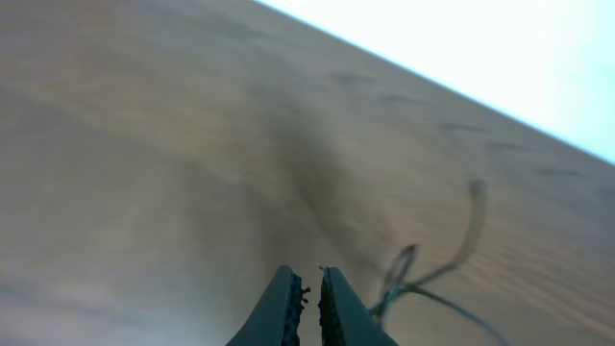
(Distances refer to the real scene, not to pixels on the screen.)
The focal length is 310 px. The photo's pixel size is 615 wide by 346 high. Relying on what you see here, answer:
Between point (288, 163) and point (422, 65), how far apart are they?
0.331 m

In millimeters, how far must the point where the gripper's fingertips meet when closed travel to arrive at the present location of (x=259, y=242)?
288

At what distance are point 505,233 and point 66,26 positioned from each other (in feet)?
2.337

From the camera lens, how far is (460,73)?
55.8cm

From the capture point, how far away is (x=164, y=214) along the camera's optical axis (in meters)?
0.361

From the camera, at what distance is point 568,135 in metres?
0.583

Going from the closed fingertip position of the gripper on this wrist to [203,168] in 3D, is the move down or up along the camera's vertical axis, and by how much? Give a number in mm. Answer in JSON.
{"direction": "up", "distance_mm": 40}

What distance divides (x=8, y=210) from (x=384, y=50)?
1.913 ft

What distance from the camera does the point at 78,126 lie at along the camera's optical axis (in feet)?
1.258

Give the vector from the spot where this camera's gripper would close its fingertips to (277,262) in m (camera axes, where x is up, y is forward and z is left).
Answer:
(-0.072, 0.273, 0.037)

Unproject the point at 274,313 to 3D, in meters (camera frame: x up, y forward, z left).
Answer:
(-0.030, 0.066, 0.007)

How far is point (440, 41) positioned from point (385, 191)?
28.4 centimetres

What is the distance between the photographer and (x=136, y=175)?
0.374 metres

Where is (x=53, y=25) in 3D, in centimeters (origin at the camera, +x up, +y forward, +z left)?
(21.1, 44.0, 36.5)

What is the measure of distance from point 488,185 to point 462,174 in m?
0.047

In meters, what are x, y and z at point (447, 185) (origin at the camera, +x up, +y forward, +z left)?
(-0.019, 0.478, -0.212)

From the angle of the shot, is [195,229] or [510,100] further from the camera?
[510,100]

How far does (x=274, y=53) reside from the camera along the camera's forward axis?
51.6 centimetres

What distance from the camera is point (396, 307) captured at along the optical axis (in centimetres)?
37.8

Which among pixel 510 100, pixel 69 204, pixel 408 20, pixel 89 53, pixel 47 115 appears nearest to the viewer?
pixel 69 204

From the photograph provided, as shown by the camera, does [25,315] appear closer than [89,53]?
Yes

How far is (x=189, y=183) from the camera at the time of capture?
1.264 feet

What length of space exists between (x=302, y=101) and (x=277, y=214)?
18.9 cm

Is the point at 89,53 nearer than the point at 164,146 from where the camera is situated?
No

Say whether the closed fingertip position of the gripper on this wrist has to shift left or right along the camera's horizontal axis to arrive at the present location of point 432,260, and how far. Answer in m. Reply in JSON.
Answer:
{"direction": "right", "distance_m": 0.167}

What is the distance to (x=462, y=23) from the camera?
492 mm

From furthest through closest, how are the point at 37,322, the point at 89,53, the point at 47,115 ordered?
the point at 89,53
the point at 47,115
the point at 37,322
